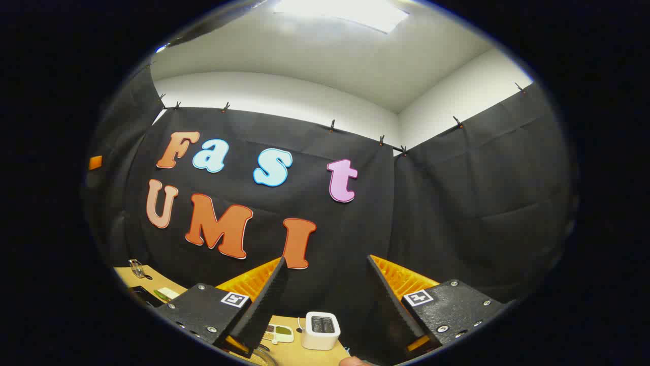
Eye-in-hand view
Prompt: Of the spot at pixel (208, 208) and the spot at pixel (370, 186), which sits deeper in the scene? Answer in a sentence.
Response: It's the spot at pixel (370, 186).

Prompt: Need the closer of the spot at pixel (340, 116) and the spot at pixel (354, 254) to the camera. Tell me briefly.
Response: The spot at pixel (354, 254), it seems.

Prompt: Not the pixel distance, the real one: how far is the spot at pixel (251, 232) from the spot at pixel (354, 254) in centimeters? Answer in a sentence.
Response: I'd say 57.1 cm.

Prompt: Find the distance between the spot at pixel (404, 179) and the camera. Report lengths in centimeters. Answer in a sentence.
Response: The depth is 104.6 cm.

Prompt: How much distance lies between the spot at pixel (340, 116) and the spot at pixel (370, 186), point to point in centimeters? Tell me briefly.
Response: Just about 165.1 cm.

Prompt: Estimate the camera's range to the spot at pixel (251, 232). Report lengths in centimeters. Answer in a sentence.
Response: I'd say 71.2 cm.

Prompt: Depth estimate for the spot at pixel (439, 192), please. Report lengths in centimeters. Answer in a sentence.
Response: That's 72.8 cm.

